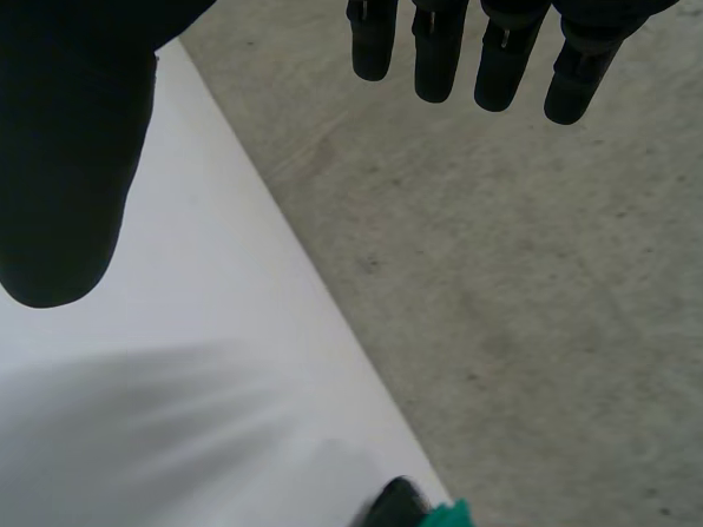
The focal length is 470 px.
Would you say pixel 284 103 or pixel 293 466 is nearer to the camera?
pixel 293 466

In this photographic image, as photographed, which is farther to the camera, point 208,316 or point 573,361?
point 573,361

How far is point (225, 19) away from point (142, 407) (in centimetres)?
72.2

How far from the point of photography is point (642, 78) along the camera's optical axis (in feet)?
1.854

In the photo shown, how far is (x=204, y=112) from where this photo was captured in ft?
2.217

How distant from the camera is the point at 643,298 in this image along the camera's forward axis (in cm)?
54.5

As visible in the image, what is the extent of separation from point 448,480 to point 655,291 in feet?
1.125

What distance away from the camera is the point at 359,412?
0.498 m

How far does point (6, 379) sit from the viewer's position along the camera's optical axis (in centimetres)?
19.7

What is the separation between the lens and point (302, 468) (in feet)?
1.126

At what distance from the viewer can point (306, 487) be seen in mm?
333

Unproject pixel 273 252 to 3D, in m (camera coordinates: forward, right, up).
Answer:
(0.567, -0.095, 0.013)

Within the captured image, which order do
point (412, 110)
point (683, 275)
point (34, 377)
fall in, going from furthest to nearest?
point (412, 110) → point (683, 275) → point (34, 377)

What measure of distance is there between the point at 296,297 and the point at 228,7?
542 mm

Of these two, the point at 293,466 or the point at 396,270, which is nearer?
the point at 293,466

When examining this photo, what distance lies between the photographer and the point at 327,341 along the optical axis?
1.792 feet

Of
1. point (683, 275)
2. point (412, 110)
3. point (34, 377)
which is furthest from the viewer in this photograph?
point (412, 110)

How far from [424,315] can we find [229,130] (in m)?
0.418

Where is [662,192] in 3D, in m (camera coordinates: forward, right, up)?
(0.548, 0.369, 0.084)

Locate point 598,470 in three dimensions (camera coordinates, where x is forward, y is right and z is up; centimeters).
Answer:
(54.5, 29.2, -24.6)

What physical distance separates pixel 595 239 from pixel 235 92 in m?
0.579

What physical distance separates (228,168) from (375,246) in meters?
0.226

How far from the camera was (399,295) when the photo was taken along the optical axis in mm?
640
